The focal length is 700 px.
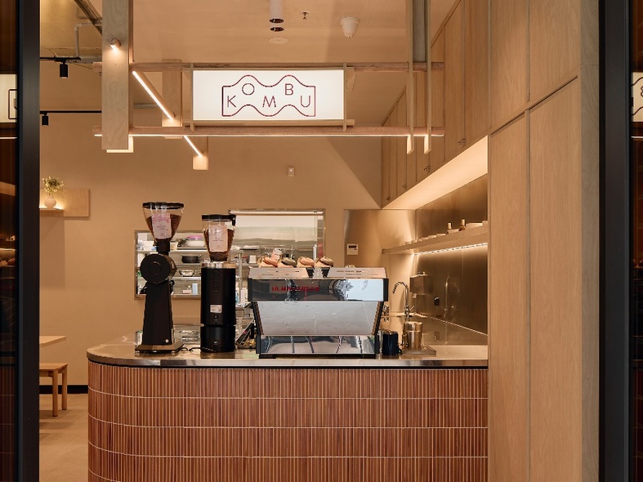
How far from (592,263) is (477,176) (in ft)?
10.2

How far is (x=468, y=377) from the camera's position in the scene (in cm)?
339

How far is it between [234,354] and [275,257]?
701 millimetres

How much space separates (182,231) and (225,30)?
146 inches

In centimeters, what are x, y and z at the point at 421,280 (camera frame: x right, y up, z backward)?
(101, -40, -708)

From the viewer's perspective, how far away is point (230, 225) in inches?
152

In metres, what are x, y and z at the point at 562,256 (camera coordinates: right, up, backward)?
(0.79, -0.05, -2.29)

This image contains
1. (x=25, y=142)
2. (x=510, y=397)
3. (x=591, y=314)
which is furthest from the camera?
(x=510, y=397)

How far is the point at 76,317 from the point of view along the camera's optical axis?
27.0 ft

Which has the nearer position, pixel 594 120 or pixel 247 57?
pixel 594 120

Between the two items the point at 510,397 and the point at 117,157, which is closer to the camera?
the point at 510,397

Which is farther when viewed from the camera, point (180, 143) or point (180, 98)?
point (180, 143)

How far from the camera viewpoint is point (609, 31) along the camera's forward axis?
2.02m

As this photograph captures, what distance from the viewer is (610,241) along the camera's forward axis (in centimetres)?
200

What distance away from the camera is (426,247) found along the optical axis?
19.8 feet

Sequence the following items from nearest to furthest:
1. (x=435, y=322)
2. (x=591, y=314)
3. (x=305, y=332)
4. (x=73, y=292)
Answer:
1. (x=591, y=314)
2. (x=305, y=332)
3. (x=435, y=322)
4. (x=73, y=292)

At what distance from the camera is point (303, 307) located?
3.46m

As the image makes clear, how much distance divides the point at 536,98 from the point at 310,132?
1.43 metres

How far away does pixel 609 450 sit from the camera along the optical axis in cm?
198

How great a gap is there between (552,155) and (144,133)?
2.23 metres

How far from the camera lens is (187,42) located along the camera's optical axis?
17.2ft

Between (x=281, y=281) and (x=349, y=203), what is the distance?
4981mm

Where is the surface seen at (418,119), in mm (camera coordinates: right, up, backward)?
(736, 918, -5283)
